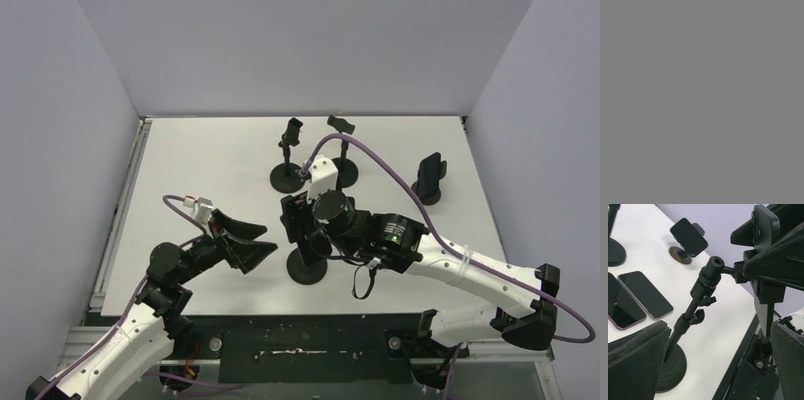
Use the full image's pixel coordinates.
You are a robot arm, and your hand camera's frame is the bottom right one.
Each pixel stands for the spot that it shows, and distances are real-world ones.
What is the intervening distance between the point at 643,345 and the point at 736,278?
123 mm

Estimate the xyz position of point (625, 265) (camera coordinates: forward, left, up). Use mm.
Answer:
(498, 214, 97)

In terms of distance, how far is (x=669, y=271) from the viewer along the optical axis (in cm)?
58.6

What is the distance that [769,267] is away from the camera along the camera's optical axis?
14.4 centimetres

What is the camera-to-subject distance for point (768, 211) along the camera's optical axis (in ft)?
0.499

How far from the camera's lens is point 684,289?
1.863ft

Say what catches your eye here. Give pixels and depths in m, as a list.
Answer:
- phone (762, 232): 0.164 m

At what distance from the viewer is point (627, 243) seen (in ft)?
1.845

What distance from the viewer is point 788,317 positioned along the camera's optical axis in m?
0.485

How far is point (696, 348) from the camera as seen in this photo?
1.449 feet

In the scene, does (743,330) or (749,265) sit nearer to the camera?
(749,265)

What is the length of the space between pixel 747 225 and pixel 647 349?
0.166 meters

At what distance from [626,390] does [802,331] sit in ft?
1.599

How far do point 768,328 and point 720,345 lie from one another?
307mm

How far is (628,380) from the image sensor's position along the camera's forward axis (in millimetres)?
92

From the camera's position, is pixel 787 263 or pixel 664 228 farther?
pixel 664 228

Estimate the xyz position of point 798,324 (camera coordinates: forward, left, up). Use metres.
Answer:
(0.470, -0.259, -0.062)
